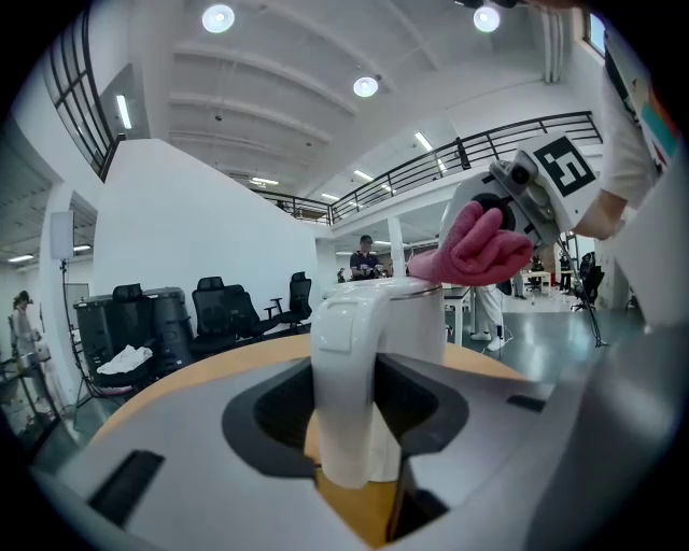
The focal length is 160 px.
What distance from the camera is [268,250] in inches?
111.57

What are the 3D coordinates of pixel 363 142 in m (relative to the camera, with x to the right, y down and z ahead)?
(0.730, -4.909, 4.978)

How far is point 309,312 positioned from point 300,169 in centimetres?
725.3

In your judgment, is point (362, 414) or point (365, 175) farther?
point (365, 175)

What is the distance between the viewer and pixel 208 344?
1.427 m

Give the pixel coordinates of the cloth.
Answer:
[470, 249]

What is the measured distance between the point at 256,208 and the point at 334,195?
689.9cm

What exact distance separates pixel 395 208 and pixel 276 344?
428.0cm

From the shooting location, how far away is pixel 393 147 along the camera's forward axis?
5.243 metres

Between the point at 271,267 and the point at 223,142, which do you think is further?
the point at 223,142

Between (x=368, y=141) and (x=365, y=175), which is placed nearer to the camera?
(x=368, y=141)

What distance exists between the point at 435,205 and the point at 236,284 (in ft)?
14.539

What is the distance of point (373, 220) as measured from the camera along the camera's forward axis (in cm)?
461.6

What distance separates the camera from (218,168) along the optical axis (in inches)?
203.06

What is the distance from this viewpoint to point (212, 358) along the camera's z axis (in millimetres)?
526

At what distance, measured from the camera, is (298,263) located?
3283mm

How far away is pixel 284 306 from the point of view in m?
2.919

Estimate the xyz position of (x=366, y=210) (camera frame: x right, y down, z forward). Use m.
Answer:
(0.688, -1.958, 4.633)
